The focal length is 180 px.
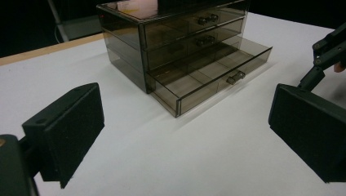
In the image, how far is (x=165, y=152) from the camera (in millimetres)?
193

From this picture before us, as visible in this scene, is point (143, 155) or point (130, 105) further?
point (130, 105)

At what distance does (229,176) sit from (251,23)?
0.504 m

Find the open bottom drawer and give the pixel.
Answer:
(212,76)

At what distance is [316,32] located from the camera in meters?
0.464

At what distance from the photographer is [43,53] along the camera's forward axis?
41.0 cm

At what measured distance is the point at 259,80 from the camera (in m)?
0.296

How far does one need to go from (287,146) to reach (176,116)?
0.434 ft

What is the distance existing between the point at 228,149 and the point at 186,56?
0.157m

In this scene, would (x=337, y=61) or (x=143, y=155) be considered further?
(x=337, y=61)

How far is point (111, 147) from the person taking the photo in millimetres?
199

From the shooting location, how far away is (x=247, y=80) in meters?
0.297

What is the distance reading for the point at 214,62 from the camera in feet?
1.105

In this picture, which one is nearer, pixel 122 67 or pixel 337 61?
pixel 337 61

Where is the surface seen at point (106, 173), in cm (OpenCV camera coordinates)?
(-6.6, 7.5, 17.6)

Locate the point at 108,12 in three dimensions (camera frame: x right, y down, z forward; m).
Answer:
(-0.095, -0.125, 0.257)

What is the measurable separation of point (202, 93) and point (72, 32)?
2157 mm

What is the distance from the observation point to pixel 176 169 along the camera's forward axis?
178 millimetres

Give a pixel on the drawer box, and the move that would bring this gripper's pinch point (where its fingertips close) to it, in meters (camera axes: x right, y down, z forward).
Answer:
(163,45), offset (-0.023, -0.074, 0.131)
